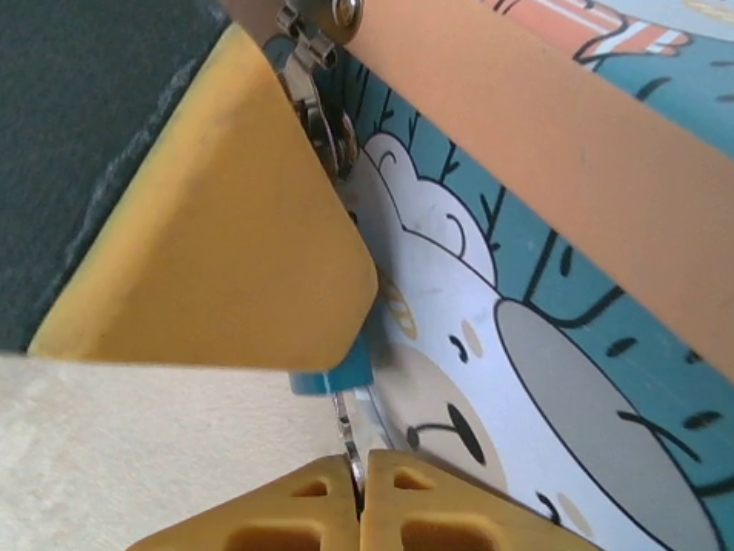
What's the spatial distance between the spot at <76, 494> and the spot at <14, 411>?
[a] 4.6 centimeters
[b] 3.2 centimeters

a

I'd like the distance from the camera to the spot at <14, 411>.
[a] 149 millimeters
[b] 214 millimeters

b

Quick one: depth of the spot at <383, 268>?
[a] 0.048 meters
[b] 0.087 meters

b

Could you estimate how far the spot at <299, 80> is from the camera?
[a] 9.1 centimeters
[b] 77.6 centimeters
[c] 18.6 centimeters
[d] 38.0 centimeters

a

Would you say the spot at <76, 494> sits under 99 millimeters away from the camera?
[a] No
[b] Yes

a

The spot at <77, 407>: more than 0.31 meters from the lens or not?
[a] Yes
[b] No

b

